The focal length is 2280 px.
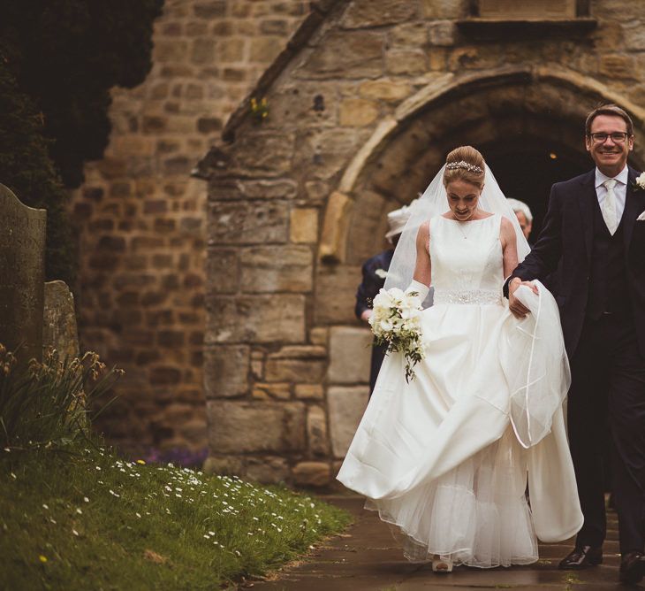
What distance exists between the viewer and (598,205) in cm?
1036

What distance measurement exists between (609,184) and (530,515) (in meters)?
1.56

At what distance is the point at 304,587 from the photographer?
9.24 m

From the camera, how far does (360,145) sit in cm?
1764

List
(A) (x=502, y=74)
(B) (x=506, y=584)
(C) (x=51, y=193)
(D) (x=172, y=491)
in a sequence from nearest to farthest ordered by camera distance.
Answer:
(B) (x=506, y=584), (D) (x=172, y=491), (C) (x=51, y=193), (A) (x=502, y=74)

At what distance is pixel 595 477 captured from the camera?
1047cm

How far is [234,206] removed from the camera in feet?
59.1

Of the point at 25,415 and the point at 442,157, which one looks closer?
the point at 25,415

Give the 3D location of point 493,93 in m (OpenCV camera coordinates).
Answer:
(1.30, -1.54, 17.33)

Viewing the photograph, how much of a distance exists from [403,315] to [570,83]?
21.5 feet

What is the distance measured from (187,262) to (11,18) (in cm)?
1102

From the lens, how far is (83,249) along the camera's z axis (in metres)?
27.7

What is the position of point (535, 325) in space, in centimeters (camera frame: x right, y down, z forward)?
(98, 14, 1050)

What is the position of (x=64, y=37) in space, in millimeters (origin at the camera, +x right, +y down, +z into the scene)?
(-1932, -1932, 17096)

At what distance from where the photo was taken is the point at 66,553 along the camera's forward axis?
8.37 meters

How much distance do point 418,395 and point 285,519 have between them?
2018 mm

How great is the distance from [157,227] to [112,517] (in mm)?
17891

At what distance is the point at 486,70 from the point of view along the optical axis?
17.3m

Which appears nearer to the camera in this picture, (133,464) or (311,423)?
(133,464)

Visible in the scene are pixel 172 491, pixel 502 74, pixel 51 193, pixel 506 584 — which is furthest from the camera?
pixel 502 74

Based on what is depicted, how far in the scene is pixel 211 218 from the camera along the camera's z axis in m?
18.1

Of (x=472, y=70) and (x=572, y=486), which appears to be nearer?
(x=572, y=486)

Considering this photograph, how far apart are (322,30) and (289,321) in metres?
2.29
